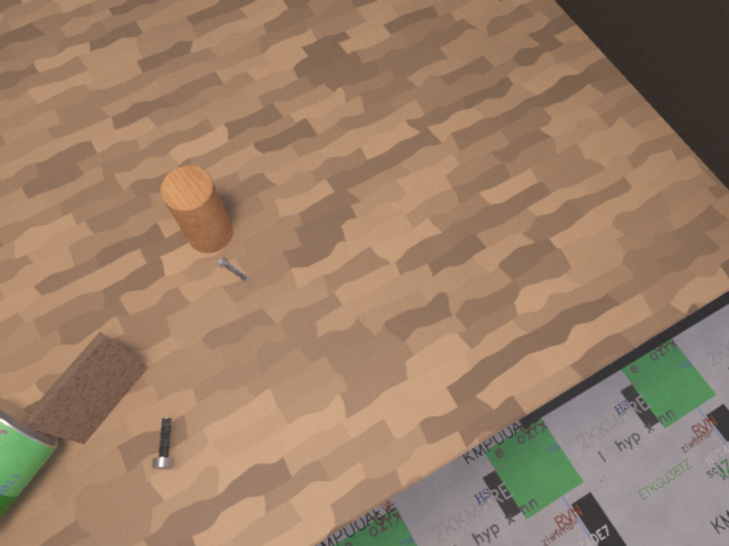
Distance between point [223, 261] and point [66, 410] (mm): 164 millimeters
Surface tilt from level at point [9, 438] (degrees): 35 degrees
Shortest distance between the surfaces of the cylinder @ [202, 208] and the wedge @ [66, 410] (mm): 99 millimeters
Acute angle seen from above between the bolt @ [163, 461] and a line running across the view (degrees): 88 degrees
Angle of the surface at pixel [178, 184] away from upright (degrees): 90 degrees
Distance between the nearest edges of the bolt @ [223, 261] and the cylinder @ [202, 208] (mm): 9 millimeters
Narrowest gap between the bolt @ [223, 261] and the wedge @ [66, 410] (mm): 97 millimeters
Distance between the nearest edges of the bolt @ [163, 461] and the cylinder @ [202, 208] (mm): 139 millimeters
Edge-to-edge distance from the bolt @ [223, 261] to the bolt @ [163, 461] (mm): 121 millimeters
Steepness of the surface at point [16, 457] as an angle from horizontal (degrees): 56 degrees
